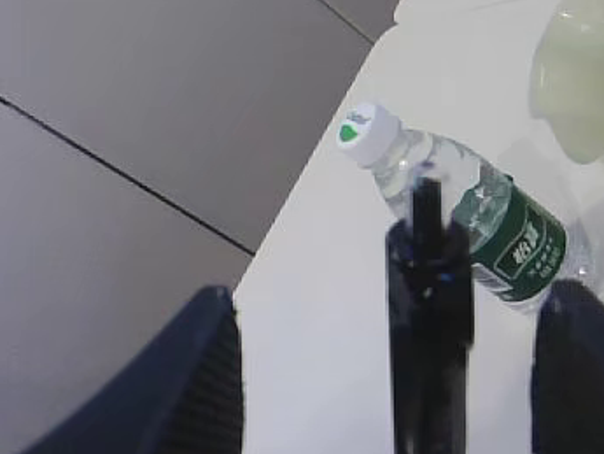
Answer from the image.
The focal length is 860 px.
Distance (the spot at pixel 121,9, the spot at pixel 174,69) (centimeters): 10.3
distance the spot at pixel 531,332 to the spot at pixel 457,60 (centimeters): 32.7
the spot at pixel 86,318 ↔ the spot at pixel 391,149 distance (centimeters): 80.1
the spot at pixel 86,318 depth (centimeters): 117.8
camera-to-spot at pixel 174,69 distance (centimeters): 116.7
the spot at pixel 391,149-to-spot at pixel 119,106 depth gap (centimeters): 68.0
